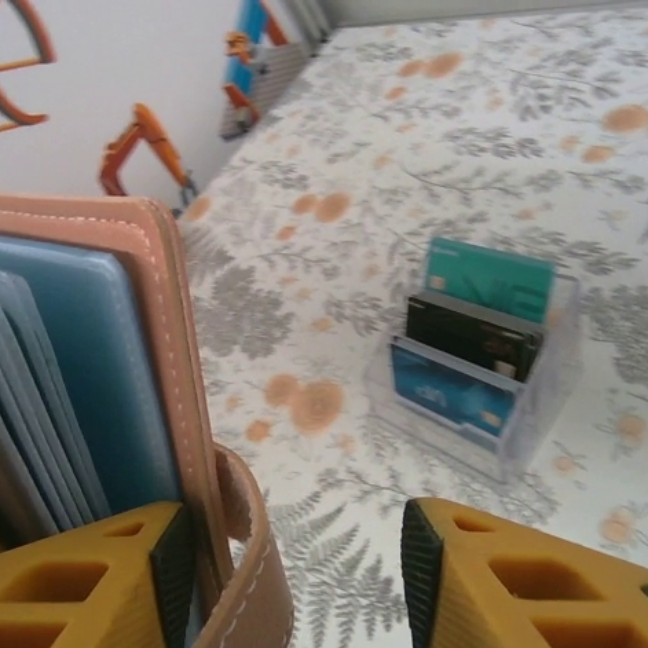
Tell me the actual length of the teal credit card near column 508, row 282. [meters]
I'd say 0.081 metres.
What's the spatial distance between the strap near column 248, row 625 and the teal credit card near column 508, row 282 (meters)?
Estimated: 0.280 metres.
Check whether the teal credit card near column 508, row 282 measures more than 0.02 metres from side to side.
Yes
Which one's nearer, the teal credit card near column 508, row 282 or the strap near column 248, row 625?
Should be the strap.
